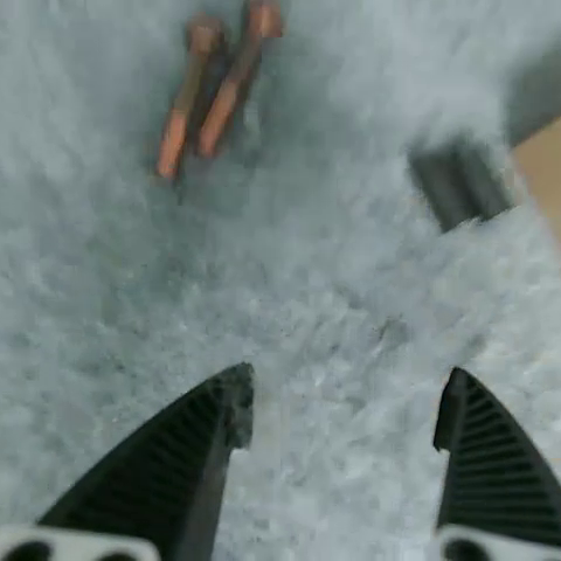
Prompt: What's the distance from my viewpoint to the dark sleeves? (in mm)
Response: ~234 mm

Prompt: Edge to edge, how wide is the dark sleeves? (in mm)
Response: ~30 mm

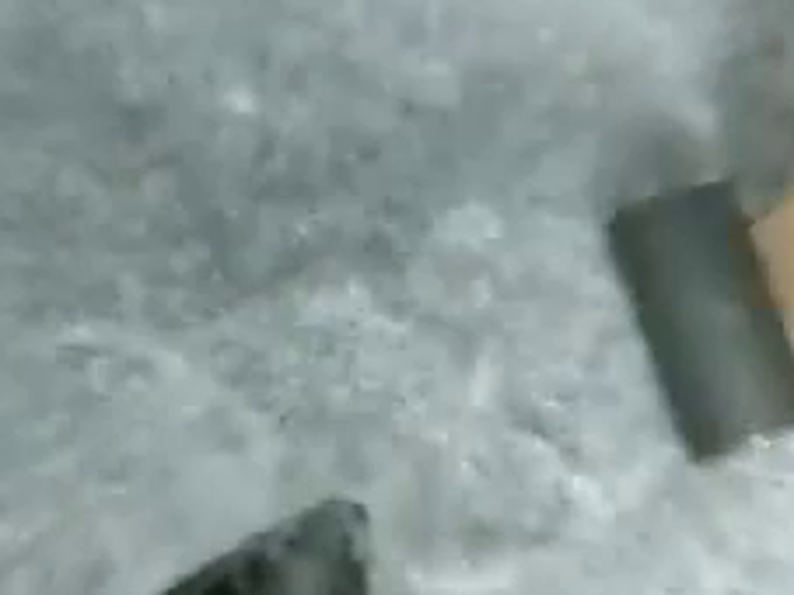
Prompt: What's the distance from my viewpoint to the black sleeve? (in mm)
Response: ~202 mm

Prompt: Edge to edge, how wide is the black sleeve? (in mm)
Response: ~18 mm

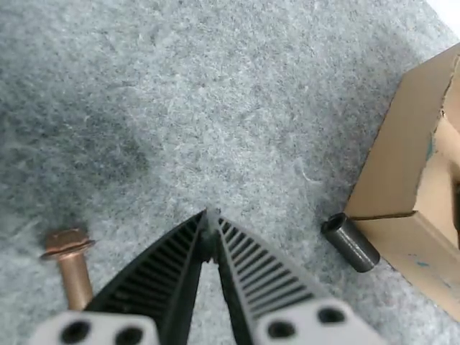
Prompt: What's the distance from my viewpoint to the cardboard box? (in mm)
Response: ~186 mm

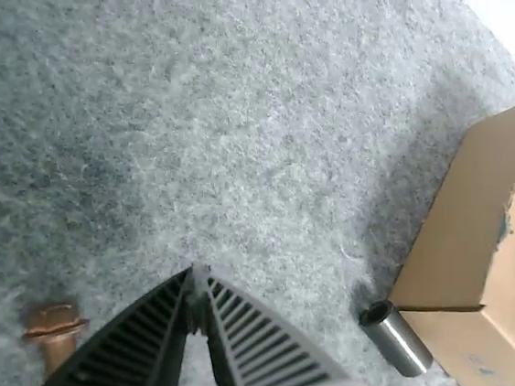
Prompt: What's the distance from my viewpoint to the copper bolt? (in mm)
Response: ~129 mm

